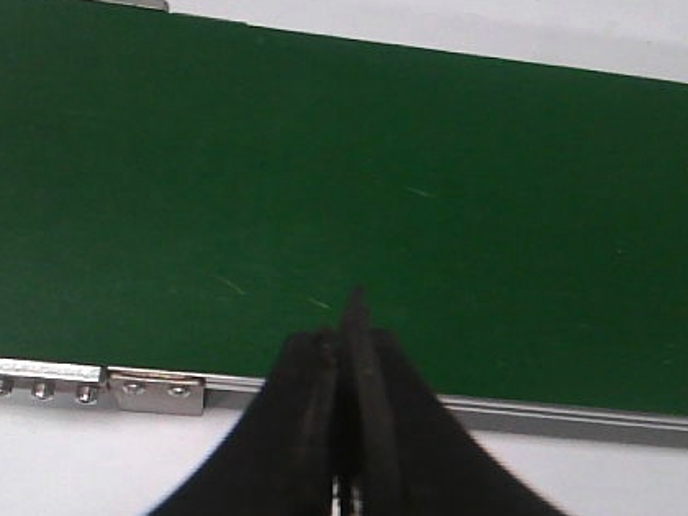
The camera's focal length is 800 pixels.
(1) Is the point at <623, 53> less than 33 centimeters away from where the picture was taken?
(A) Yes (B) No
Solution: B
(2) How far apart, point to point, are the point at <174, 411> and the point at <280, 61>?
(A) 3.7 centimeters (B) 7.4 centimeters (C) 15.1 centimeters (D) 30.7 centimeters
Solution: C
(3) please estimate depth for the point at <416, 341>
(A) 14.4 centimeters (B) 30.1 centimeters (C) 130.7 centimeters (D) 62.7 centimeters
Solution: B
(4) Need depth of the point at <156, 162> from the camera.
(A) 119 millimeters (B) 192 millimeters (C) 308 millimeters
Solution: C
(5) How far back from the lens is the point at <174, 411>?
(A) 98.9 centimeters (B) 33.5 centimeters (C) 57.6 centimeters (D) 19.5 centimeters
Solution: B
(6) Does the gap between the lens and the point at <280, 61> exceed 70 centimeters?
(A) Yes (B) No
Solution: B
